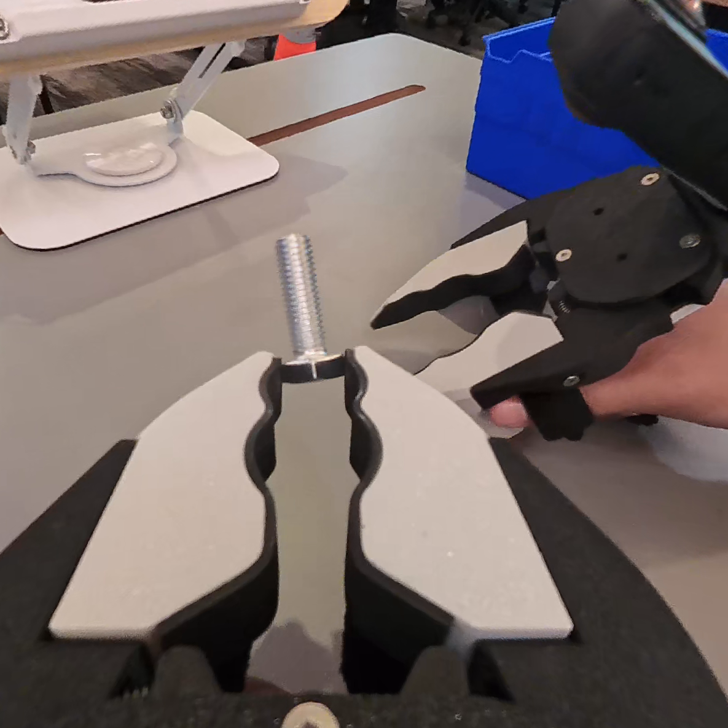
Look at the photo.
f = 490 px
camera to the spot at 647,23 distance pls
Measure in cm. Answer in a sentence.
Along the camera's viewing axis, the spot at 647,23 is 13.6 cm out.

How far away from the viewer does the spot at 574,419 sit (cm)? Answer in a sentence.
The distance between the lens and the spot at 574,419 is 23.3 cm.

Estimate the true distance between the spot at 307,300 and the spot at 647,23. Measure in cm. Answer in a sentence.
From the spot at 307,300 to the spot at 647,23 it is 10.9 cm.

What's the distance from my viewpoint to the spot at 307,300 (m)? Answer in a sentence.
Measured from the camera, the spot at 307,300 is 0.127 m away.

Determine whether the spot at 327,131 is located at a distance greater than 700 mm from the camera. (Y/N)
N

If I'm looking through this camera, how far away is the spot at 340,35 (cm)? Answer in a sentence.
From the viewpoint of this photo, the spot at 340,35 is 293.0 cm away.

